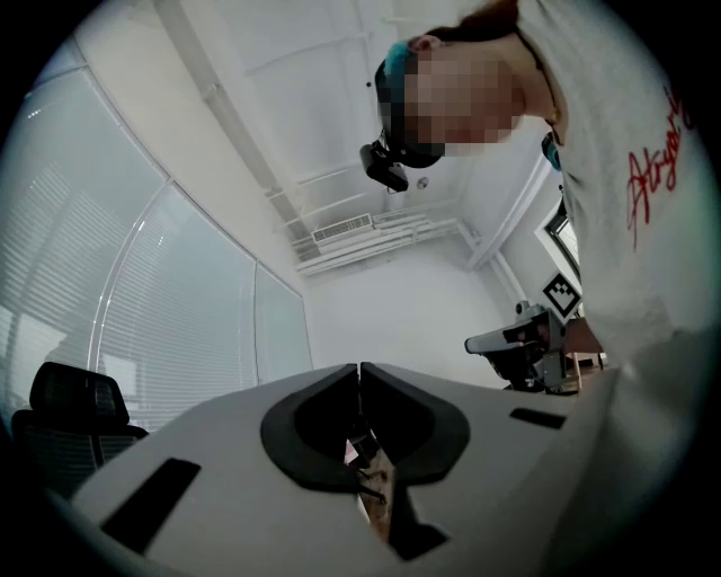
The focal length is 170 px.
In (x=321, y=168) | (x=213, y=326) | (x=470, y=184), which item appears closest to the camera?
(x=213, y=326)

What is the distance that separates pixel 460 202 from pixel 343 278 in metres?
2.561

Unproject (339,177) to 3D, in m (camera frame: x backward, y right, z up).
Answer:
(-2.163, -0.298, 1.547)

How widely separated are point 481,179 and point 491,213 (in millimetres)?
529

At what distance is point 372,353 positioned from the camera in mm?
2333

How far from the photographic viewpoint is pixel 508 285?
2.138 metres

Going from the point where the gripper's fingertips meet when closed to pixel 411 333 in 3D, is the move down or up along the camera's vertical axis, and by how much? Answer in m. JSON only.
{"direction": "down", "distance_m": 0.638}

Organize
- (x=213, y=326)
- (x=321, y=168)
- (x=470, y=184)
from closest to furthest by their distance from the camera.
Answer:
(x=213, y=326), (x=321, y=168), (x=470, y=184)

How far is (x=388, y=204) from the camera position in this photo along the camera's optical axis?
2.743 meters

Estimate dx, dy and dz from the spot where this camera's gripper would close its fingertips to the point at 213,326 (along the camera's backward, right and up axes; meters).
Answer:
(-0.802, -0.992, -0.215)

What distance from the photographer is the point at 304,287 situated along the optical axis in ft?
9.243

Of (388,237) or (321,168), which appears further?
(388,237)

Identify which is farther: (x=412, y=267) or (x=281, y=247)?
(x=412, y=267)

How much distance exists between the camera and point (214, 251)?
3.525 feet

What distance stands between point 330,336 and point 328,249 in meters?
1.342

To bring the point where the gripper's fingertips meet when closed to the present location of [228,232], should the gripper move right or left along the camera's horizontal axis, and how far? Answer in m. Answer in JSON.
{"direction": "left", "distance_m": 1.193}

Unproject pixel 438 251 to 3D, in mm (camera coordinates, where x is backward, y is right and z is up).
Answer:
(-2967, 1454, 642)

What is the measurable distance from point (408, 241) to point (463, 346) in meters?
1.846

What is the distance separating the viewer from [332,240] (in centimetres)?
248.2

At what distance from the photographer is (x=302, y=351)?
204.5 cm

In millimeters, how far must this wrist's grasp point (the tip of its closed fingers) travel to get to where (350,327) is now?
2509

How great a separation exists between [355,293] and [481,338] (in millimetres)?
2618

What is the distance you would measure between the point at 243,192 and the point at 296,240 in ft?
4.184

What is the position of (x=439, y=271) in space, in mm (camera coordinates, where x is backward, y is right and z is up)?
(-2784, 1376, 265)

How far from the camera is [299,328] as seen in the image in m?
2.180

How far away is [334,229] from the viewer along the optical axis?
7.731 ft

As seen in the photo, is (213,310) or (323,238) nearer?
(213,310)
